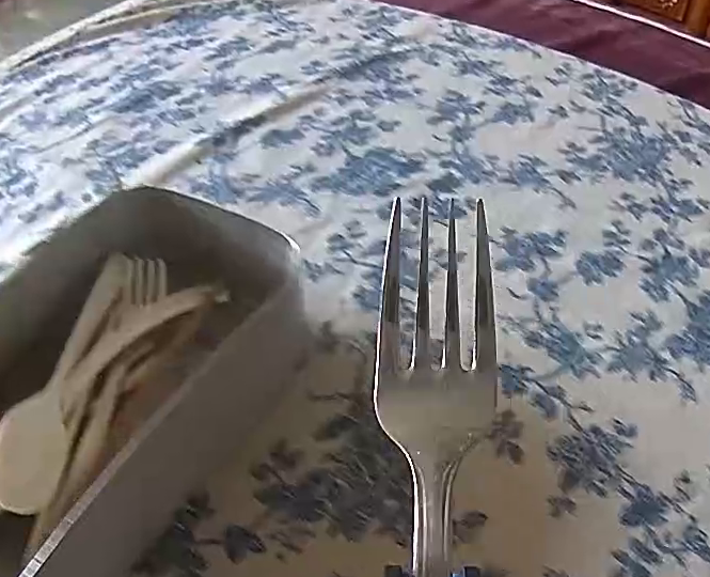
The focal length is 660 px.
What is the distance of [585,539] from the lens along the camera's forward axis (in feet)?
0.772

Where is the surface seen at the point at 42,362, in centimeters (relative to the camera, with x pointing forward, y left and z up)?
(30.4, 15.8, -3.0)

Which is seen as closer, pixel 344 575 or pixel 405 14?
pixel 344 575

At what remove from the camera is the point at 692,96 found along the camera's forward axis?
2.561ft

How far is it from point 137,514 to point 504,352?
18.2 cm

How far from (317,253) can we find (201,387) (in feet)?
0.468

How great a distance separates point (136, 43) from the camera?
0.615m

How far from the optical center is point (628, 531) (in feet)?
0.775

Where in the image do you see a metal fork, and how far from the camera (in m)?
(438, 406), 0.147 m

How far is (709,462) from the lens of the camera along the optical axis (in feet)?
0.848

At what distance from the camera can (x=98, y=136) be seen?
18.65 inches

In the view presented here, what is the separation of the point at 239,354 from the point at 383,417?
0.116 m

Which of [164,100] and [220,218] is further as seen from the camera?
[164,100]

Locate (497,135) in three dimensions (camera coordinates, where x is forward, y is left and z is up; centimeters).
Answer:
(45.6, -9.8, 11.2)

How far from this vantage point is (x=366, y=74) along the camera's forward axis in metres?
0.527

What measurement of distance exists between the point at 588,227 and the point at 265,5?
1.500 feet

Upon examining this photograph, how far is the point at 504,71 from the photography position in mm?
538

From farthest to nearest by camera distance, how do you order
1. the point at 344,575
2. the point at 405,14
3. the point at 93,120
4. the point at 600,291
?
1. the point at 405,14
2. the point at 93,120
3. the point at 600,291
4. the point at 344,575
